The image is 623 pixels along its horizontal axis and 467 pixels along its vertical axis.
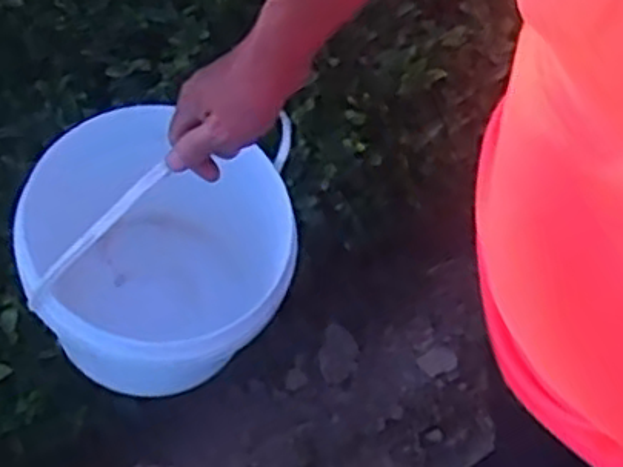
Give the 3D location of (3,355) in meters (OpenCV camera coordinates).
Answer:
(-0.434, 0.173, 1.248)

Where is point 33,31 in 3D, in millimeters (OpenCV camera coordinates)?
(-441, -321, 1403)

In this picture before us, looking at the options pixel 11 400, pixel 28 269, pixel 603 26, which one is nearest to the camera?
pixel 603 26

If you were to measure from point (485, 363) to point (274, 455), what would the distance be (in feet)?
1.145

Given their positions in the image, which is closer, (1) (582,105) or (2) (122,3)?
(1) (582,105)

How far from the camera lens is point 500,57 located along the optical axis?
1.395 m

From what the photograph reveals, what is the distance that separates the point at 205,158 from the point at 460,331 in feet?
2.553

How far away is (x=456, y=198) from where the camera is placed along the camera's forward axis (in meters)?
1.447

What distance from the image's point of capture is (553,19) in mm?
299

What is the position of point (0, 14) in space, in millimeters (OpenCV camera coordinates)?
(-491, -347, 1399)

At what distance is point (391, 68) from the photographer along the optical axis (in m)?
1.398

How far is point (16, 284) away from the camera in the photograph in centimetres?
127.7

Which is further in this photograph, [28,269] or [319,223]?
[319,223]

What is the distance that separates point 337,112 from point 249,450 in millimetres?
530

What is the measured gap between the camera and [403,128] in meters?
1.365

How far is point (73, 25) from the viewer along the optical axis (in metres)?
1.412

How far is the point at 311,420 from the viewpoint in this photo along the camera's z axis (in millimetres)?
1365

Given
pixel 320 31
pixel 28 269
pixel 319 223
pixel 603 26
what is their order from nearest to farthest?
1. pixel 603 26
2. pixel 320 31
3. pixel 28 269
4. pixel 319 223

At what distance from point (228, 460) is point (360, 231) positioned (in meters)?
0.398

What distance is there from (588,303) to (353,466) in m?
1.029

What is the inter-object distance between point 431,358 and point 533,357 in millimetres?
921

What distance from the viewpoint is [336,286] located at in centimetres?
146.5

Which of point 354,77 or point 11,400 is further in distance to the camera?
point 354,77
